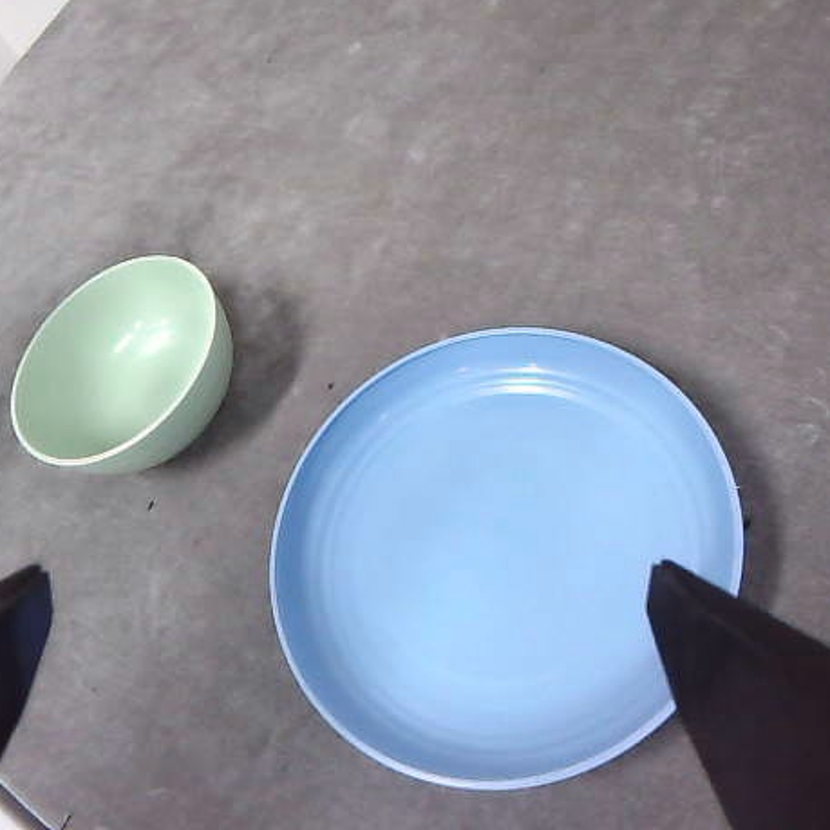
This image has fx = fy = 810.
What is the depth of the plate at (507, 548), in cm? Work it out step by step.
True size ≈ 19.5 cm
Edges: (386, 766), (616, 348)
Size in the image = √((616 - 386)² + (766 - 348)²) = 477 px
Depth = focal length · true size / size in the image = 810 · 19.5 / 477 = 33.1 cm
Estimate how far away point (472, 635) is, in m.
0.340
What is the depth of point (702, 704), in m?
0.106
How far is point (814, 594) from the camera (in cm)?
30.0
